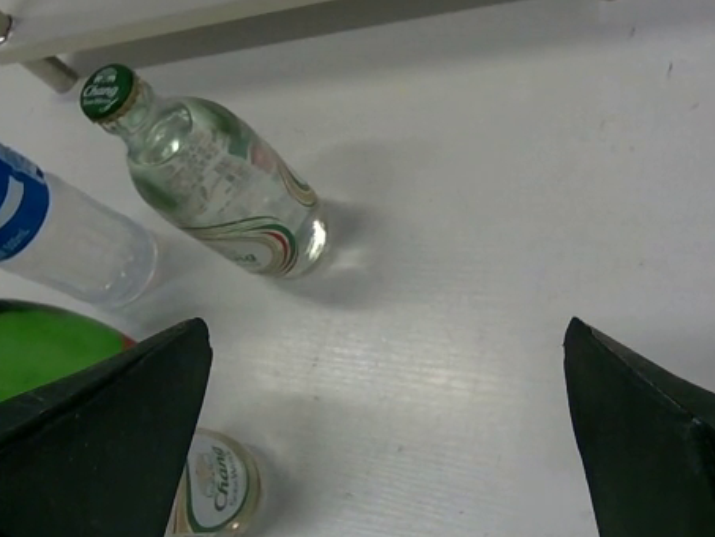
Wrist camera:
The spot at <532, 43> is at a depth of 39 cm.
The distance separating the spot at <466, 371> and the spot at <63, 63> is roughly 47 cm.
Looking through the camera, the spot at <581, 417> is about 13 cm away.
The difference in camera distance, the spot at <63, 63> minus the spot at <24, 315>, is 24 cm.
The spot at <581, 417> and the spot at <24, 315> are 30 cm apart.
Along the camera's viewing axis, the spot at <466, 371> is 34 cm out.
Between the spot at <354, 51> and the spot at <281, 239>, the greater distance from the camera belongs to the spot at <354, 51>.
As the crow flies, the spot at <281, 239> to the spot at <532, 43> is 21 cm.
